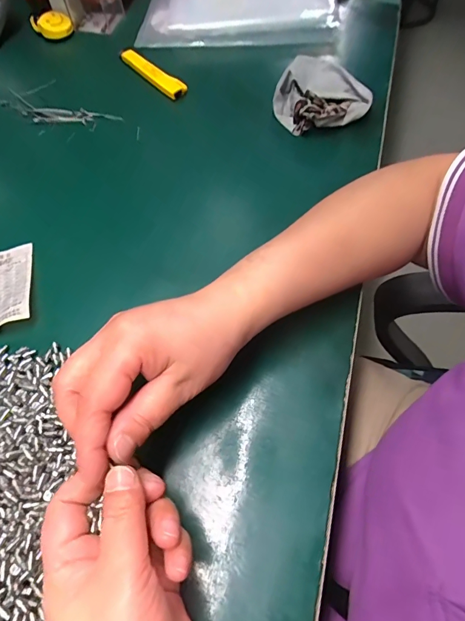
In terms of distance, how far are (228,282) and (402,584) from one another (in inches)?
7.75

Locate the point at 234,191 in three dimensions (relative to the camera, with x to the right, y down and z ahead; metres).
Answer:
(0.003, -0.209, 0.685)

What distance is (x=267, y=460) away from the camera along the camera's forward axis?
256mm

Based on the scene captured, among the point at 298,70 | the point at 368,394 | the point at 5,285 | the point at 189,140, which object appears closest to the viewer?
the point at 5,285

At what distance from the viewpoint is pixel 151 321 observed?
0.693 feet

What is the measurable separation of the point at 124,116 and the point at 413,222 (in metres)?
0.544

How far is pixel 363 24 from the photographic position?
489 millimetres

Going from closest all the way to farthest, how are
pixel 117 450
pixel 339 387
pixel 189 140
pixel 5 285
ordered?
1. pixel 117 450
2. pixel 339 387
3. pixel 5 285
4. pixel 189 140

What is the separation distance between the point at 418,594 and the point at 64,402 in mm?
212

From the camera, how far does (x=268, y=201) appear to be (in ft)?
2.179

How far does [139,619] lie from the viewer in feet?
0.545

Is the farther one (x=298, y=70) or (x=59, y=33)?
(x=59, y=33)

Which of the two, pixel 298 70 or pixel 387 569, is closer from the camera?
pixel 387 569

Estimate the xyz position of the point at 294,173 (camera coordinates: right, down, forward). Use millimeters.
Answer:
(89, -197, 560)

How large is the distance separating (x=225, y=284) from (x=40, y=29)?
53.2 cm

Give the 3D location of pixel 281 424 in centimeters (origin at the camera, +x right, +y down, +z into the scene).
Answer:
(3.3, 7.8, 26.7)

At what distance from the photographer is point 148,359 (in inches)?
8.23

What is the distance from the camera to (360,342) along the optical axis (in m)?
0.586

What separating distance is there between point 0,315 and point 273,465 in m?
0.241

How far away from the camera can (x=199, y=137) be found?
620 mm

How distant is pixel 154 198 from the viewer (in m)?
0.788

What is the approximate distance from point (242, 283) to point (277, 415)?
0.096m
